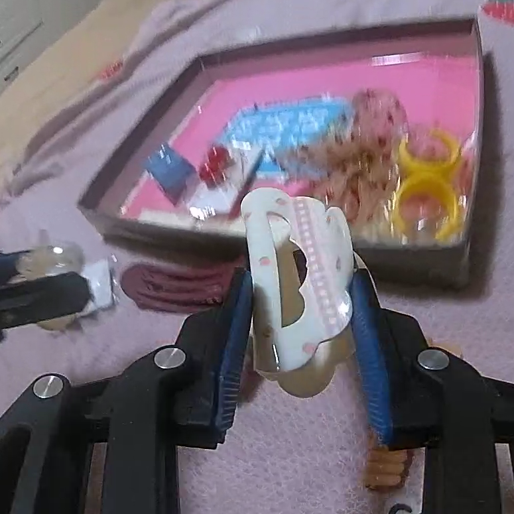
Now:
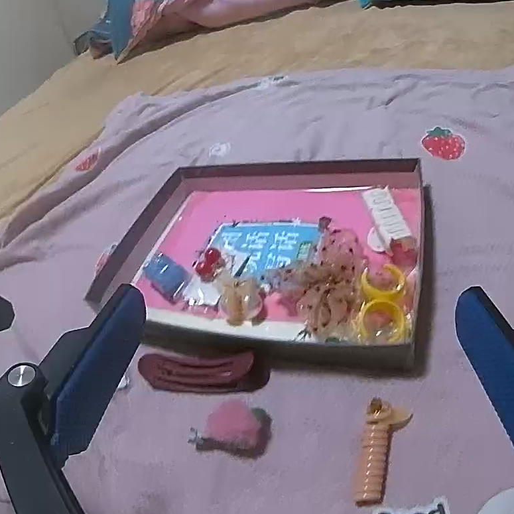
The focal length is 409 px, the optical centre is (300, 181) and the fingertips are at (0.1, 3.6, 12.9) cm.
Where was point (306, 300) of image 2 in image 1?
[327, 186]
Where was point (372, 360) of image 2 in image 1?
[411, 272]
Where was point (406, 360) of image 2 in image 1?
[458, 272]
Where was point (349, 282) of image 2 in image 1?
[386, 158]
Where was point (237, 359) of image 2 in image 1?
[232, 267]
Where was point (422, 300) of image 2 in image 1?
[481, 185]
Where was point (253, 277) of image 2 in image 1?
[272, 169]
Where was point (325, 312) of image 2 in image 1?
[354, 203]
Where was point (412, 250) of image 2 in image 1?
[468, 118]
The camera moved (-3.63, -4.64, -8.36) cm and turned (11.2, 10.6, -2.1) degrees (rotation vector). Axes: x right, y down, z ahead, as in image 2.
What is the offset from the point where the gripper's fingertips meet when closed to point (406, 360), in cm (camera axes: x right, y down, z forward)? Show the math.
In image 1: (458, 272)
Lens distortion: too large to triangulate
Estimated depth: about 26.6 cm
Right of the camera: about 7.6 cm
Down from the camera: about 12.9 cm
Offset = (right, down, depth) - fingertips = (7.6, 12.9, 26.6) - (0.1, 3.6, 12.9) = (7.5, 9.3, 13.7) cm
Between the fingers? no
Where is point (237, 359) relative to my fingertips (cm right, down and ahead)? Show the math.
In image 1: (232, 267)
Lens distortion: large, but it has little effect on this depth
Corrected for the turn = (232, 267) rotated by (-11.2, -10.6, 2.1) degrees = (138, 358)
Parallax in x = 138 - 237 = -99 px
Pixels from centre = 138 - 300 = -162 px
Depth = (focal length * move right - pixels from centre * move ahead) / parallax = (409 * (-3.63) - (-162) * (-8.36)) / (-99) = (-1484.67 - 1354.32) / (-99) = -2838.99 / (-99) = 28.7 cm
Right of the camera: about -4.8 cm
Down from the camera: about 13.5 cm
Offset = (right, down, depth) - fingertips = (-4.8, 13.5, 28.7) - (0.1, 3.6, 12.9) = (-4.9, 9.9, 15.8) cm
Between the fingers? no
